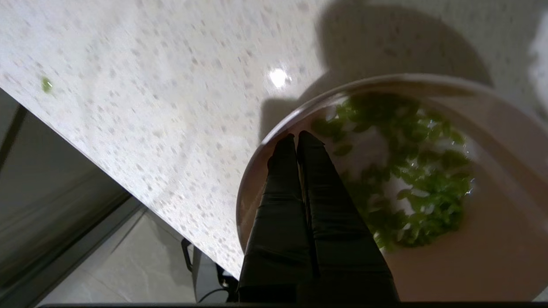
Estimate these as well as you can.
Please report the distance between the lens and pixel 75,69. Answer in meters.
Somewhere near 0.155 meters.
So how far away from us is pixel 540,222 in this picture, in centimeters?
Roughly 13.6 centimeters.
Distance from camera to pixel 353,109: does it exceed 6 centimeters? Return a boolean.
true
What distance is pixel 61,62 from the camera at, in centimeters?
15.5 centimeters or so.
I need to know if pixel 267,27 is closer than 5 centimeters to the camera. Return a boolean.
false
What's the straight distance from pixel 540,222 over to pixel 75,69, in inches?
Around 9.7 inches, point to point.
